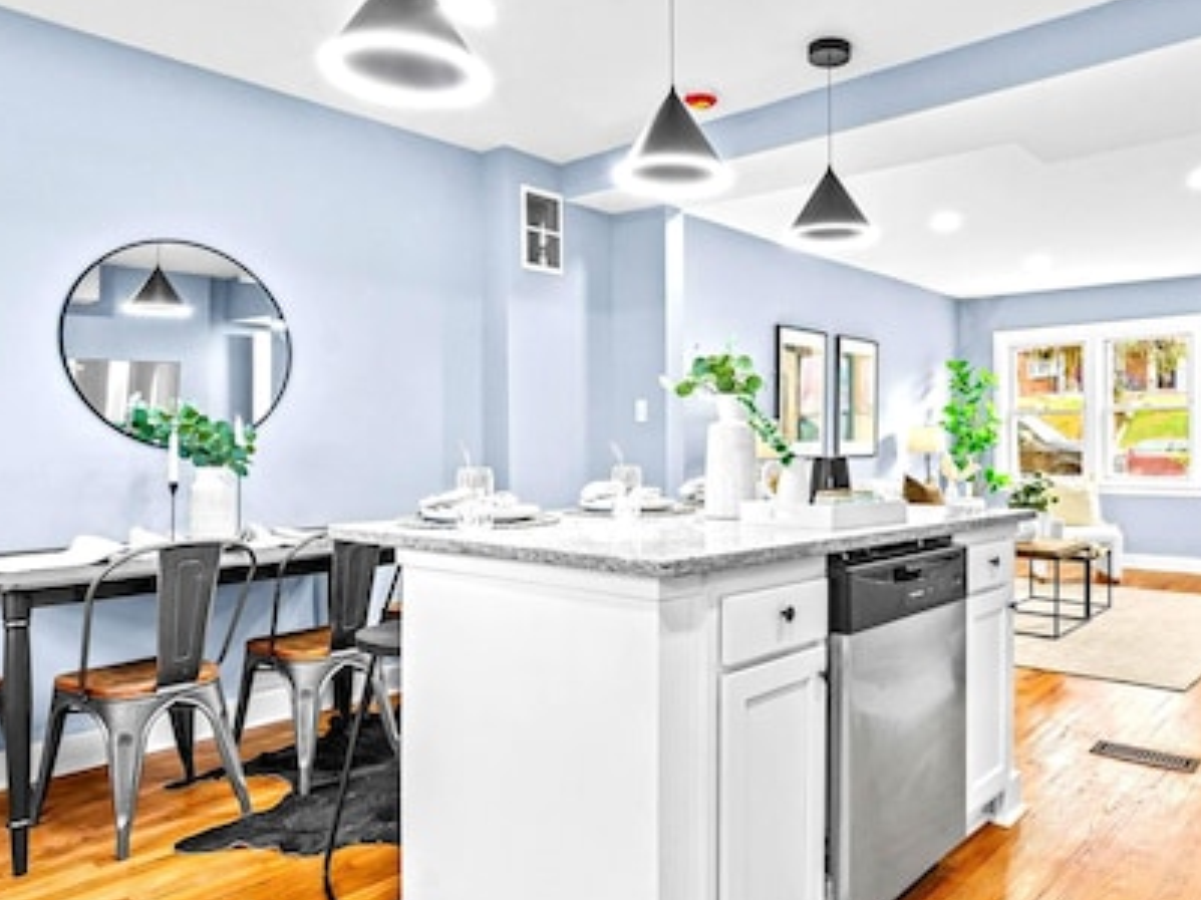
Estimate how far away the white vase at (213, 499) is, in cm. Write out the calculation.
Edge pixels: (213, 466), (213, 540)
True span ~ 26.9 cm
Span in pixels = 540 - 466 = 74 px
Focal length ~ 950 px
Distance = focal length * true span / span in pixels = 950 * 26.9 / 74 = 345.3 cm
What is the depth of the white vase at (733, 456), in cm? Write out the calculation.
Edge pixels: (729, 395), (729, 518)
True span ~ 32.4 cm
Span in pixels = 518 - 395 = 123 px
Distance = focal length * true span / span in pixels = 950 * 32.4 / 123 = 250.2 cm
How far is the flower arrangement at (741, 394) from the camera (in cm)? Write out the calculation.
Edge pixels: (664, 380), (790, 459)
True span ~ 35.8 cm
Span in pixels = sqrt((790 - 664)**2 + (459 - 380)**2) = 149 px
Distance = focal length * true span / span in pixels = 950 * 35.8 / 149 = 228.3 cm
